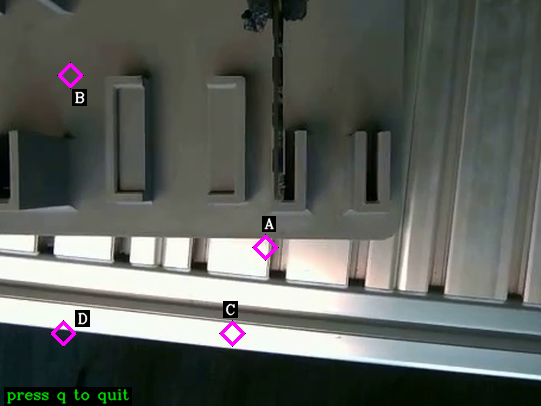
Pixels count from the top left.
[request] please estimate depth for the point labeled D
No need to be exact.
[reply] 112 centimetres.
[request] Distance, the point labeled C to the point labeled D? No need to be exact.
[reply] 101 centimetres.
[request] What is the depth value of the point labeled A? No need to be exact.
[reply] 23 centimetres.
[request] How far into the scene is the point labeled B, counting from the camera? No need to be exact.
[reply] 24 centimetres.
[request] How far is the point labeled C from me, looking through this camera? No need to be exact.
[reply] 24 centimetres.
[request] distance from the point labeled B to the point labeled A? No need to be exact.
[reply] 13 centimetres.
